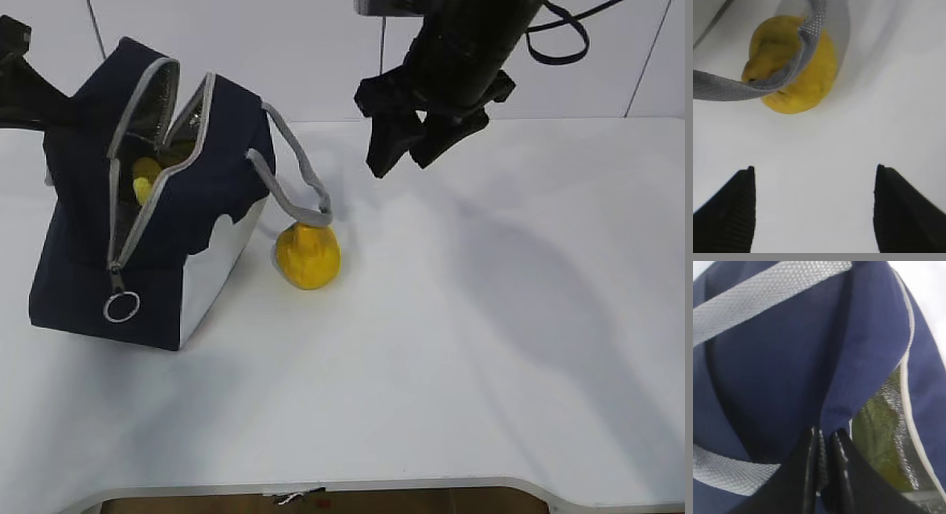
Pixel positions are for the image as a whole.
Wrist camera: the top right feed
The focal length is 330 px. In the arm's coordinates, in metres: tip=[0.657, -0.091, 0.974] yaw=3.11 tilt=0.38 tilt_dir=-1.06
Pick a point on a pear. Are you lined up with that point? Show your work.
Pear: pixel (802, 86)
Going straight down, the gripper lands at: (847, 130)
Offset right in the picture ≈ -0.029 m
Offset up in the picture ≈ 0.038 m
Picture right, in the arm's axes = (cos(yaw), sin(yaw)) = (cos(3.11), sin(3.11)) = (-1.000, 0.032)
Picture up, in the arm's axes = (-sin(yaw), cos(yaw)) = (-0.032, -1.000)
Move = offset right · picture right + offset up · picture up = -0.029 · (-1.000, 0.032) + 0.038 · (-0.032, -1.000) = (0.028, -0.039) m
New position = tip + move = (0.657, -0.091) + (0.028, -0.039) = (0.685, -0.130) m
Distance to move = √(0.028² + (-0.039)²) = 0.048 m
Lined up (within 0.02 m)? 0.048 ≥ 0.02, so no
